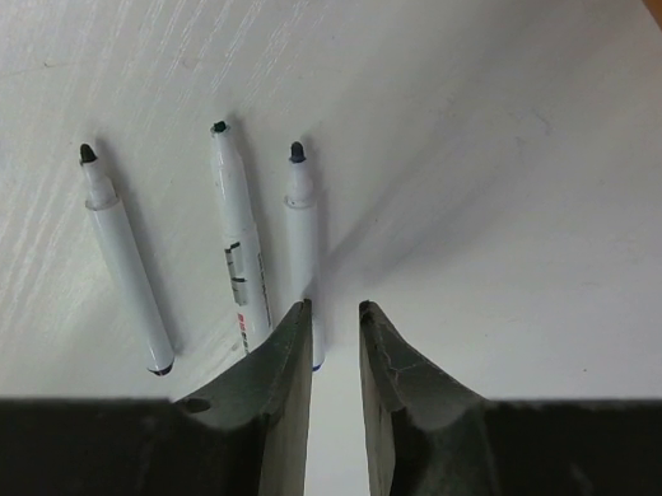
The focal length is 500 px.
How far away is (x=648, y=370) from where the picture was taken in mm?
201

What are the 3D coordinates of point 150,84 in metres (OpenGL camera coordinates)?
(-0.041, 0.037, -0.114)

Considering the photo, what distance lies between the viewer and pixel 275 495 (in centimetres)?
6.2

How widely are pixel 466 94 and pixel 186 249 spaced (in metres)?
0.088

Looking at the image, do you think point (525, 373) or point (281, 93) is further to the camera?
point (525, 373)

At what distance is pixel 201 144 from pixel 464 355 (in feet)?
0.403

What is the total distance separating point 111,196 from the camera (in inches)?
5.04

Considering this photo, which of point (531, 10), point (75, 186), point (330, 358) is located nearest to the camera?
point (531, 10)

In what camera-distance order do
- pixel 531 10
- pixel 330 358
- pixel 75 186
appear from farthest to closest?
pixel 330 358
pixel 75 186
pixel 531 10

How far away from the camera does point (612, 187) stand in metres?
0.140

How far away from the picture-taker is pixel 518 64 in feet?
0.380

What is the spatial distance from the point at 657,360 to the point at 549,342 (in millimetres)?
53

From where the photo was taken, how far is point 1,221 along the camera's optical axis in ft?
0.446

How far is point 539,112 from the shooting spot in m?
0.124

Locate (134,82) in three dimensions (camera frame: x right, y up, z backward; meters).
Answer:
(-0.045, 0.038, -0.114)

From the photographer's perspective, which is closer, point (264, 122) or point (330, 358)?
point (264, 122)

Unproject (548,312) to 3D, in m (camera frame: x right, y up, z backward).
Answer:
(0.077, -0.023, -0.174)

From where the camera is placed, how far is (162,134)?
122 millimetres

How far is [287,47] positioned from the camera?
11.1 cm

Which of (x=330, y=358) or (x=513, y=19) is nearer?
(x=513, y=19)

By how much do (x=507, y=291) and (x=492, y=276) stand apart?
0.010 m

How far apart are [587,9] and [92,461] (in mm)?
125
